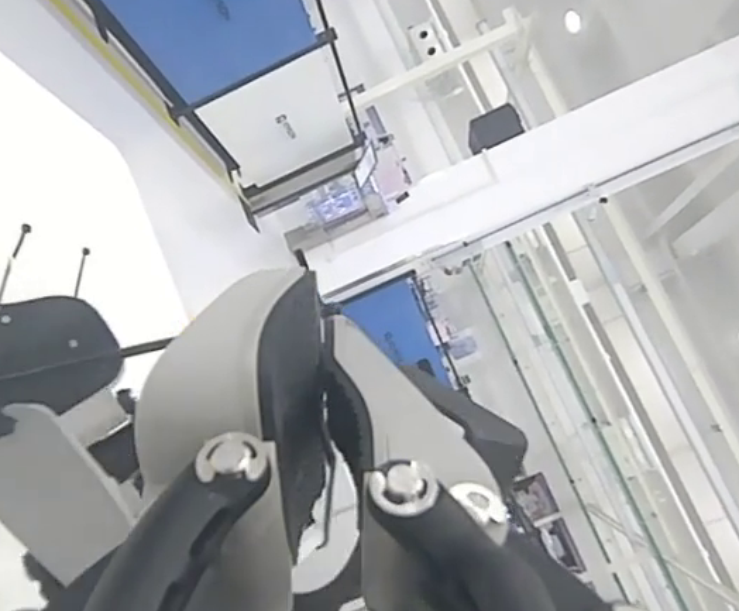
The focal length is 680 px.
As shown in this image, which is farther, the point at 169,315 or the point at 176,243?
the point at 176,243

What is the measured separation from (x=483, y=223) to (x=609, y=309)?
2.402 meters

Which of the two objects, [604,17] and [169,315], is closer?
[169,315]

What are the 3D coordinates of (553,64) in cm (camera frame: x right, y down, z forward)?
(147.9, -195.1, 531.4)

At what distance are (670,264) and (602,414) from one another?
1.367 m

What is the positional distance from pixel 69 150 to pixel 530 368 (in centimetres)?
545.3

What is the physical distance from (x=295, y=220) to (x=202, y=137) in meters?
1.166

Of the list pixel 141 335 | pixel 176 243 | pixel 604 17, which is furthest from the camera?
pixel 604 17

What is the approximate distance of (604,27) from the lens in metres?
4.681

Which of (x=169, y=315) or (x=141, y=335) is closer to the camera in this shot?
(x=141, y=335)

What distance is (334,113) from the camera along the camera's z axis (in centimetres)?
350.1

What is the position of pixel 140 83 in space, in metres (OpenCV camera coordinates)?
(-0.992, -0.953, 2.681)

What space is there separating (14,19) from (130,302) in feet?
5.369

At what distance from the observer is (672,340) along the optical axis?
5222 millimetres

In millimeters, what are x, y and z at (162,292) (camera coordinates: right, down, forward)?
(-219, -12, 654)

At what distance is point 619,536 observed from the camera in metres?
5.550

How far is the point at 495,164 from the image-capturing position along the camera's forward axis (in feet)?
12.063

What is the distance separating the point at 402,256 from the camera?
3831 mm

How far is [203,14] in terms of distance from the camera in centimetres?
251.2

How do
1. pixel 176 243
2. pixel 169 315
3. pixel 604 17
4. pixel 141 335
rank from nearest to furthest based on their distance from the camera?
1. pixel 141 335
2. pixel 169 315
3. pixel 176 243
4. pixel 604 17

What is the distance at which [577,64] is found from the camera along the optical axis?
5.063m

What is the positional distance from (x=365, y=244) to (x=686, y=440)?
3.360 m

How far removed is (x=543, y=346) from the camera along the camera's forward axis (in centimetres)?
570.3
